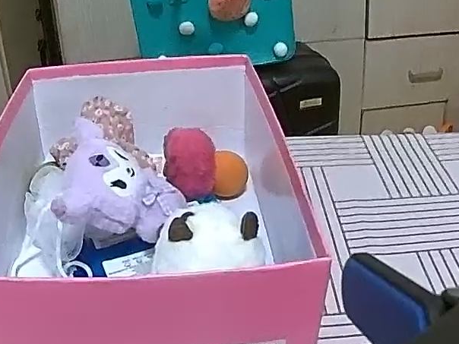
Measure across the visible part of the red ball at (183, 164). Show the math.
Physical size ~ 3.9 cm
Edge pixels: (165, 164), (215, 164)
Size in pixels = 215 - 165 = 50 px
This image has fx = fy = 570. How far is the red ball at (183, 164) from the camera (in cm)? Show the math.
Depth = focal length * physical size / size in pixels = 570 * 3.9 / 50 = 44.5 cm
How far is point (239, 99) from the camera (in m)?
0.507
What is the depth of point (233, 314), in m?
0.261
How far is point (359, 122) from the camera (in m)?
1.332
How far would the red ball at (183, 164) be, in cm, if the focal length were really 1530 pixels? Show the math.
Depth = focal length * physical size / size in pixels = 1530 * 3.9 / 50 = 119.3 cm
